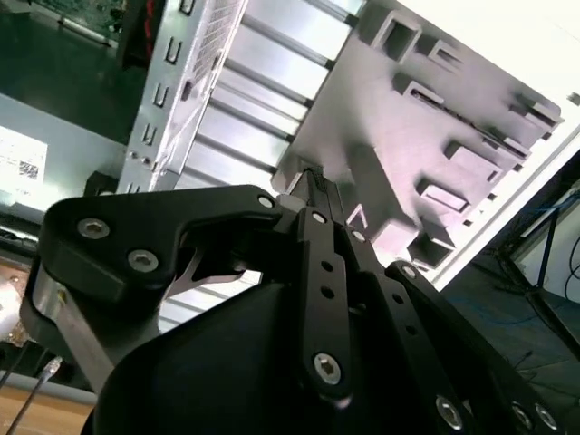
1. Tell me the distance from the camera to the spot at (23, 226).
I'd say 222 mm.
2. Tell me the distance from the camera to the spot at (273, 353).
I'd say 72 mm.
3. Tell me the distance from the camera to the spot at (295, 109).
I'd say 346 mm.
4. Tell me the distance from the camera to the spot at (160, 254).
I'd say 79 mm.
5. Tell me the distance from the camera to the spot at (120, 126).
I'd say 214 mm.
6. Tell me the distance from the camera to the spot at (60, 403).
I'd say 853 mm.
